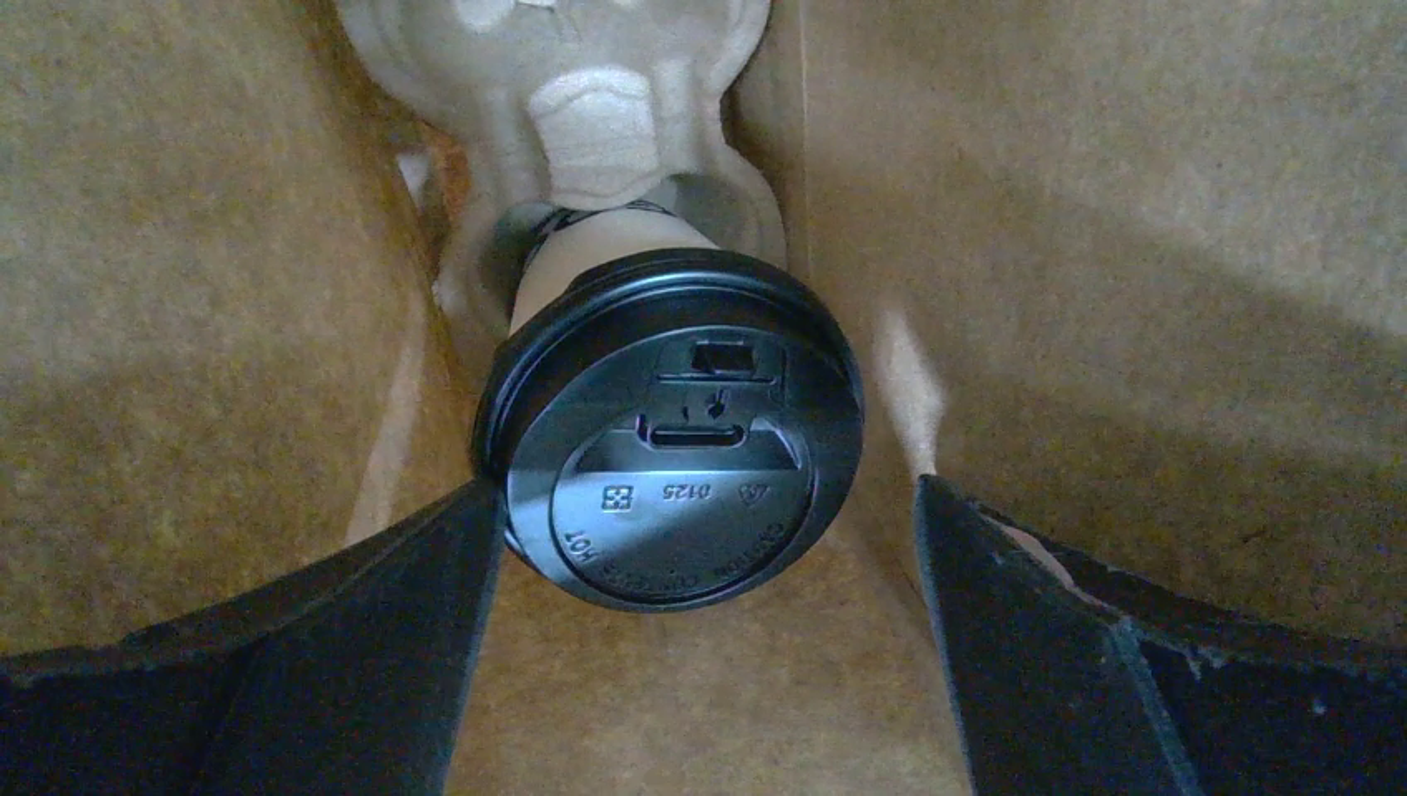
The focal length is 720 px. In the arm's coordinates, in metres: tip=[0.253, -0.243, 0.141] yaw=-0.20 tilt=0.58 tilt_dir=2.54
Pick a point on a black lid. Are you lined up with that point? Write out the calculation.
Black lid: at (671, 407)
Spot straight below the gripper: (705, 490)
Error right in the image ≈ -0.007 m
Error up in the image ≈ 0.020 m
Image right, in the arm's axes = (cos(yaw), sin(yaw)) = (cos(-0.20), sin(-0.20)) = (0.980, -0.199)
Image up, in the arm's axes = (-sin(yaw), cos(yaw)) = (0.199, 0.980)
Move = error right × image right + error up × image up = -0.007 × (0.980, -0.199) + 0.020 × (0.199, 0.980) = (-0.003, 0.021) m
Goal = tip + move = (0.253, -0.243) + (-0.003, 0.021) = (0.250, -0.222) m
Length of the move = √((-0.003)² + 0.021²) = 0.021 m
Lined up (within 0.02 m)? 0.021 ≥ 0.02, so no
